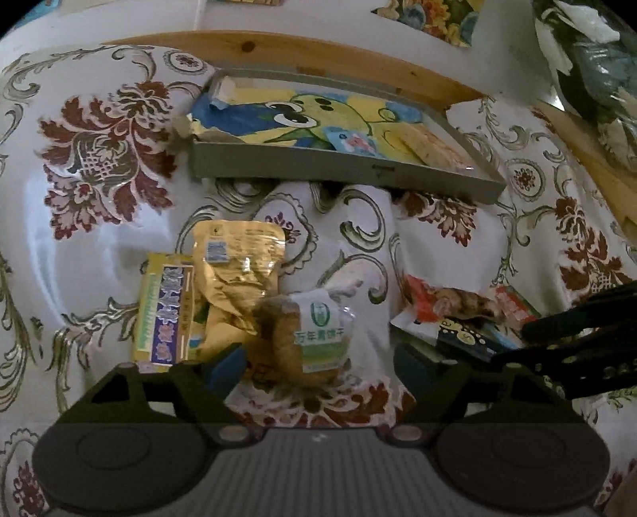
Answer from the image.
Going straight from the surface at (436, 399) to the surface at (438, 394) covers 0.003 m.
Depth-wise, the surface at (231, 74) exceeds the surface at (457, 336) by 0.144 m.
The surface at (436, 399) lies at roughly 0.074 m from the camera.
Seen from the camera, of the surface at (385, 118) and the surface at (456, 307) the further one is the surface at (385, 118).
